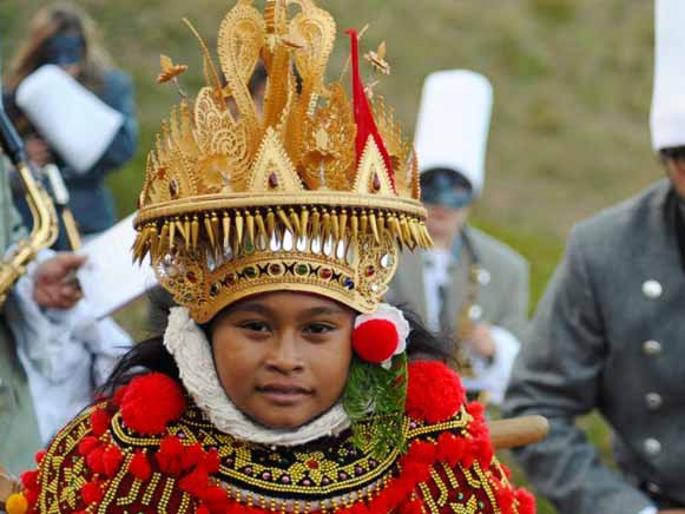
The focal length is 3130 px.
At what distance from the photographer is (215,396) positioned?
25.2ft

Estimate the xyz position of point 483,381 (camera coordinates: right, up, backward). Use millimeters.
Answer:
(691, -608, -15309)

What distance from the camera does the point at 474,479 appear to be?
317 inches

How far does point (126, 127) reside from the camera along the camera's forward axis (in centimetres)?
1498

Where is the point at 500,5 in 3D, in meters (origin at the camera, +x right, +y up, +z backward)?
(1.65, 2.63, -32.75)

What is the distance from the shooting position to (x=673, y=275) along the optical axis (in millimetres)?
11243

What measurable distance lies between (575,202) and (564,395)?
1674 cm

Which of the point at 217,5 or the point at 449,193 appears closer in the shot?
the point at 449,193

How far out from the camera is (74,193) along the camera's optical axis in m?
14.9

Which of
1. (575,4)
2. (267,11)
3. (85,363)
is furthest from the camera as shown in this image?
(575,4)

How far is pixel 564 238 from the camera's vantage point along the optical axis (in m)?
26.6

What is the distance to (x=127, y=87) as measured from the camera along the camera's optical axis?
1583cm

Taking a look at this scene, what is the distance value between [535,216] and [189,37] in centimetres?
341

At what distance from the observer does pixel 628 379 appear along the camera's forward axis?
11364 mm

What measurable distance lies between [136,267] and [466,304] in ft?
18.0

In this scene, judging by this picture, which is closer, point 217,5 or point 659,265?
point 659,265

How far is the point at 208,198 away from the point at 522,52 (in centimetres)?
2460

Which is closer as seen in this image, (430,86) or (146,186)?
(146,186)

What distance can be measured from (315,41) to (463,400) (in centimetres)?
108

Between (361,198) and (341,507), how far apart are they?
82 centimetres

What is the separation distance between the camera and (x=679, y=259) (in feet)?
36.9

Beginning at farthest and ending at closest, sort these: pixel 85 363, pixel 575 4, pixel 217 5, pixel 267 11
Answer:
pixel 575 4
pixel 217 5
pixel 85 363
pixel 267 11

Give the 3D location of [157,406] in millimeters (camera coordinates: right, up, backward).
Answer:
(-459, -370, -7785)
